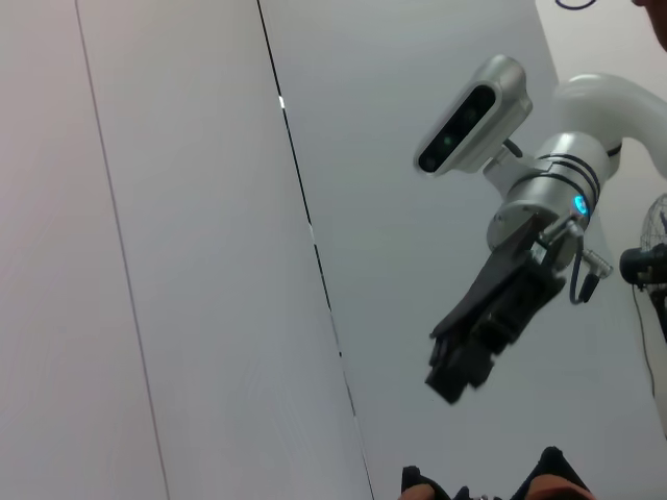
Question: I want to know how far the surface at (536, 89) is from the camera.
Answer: ~86.8 cm

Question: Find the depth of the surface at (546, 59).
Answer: ~86.5 cm

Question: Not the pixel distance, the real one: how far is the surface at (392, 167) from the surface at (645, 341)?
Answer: ~214.0 cm

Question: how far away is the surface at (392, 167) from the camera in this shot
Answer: ~95.5 cm

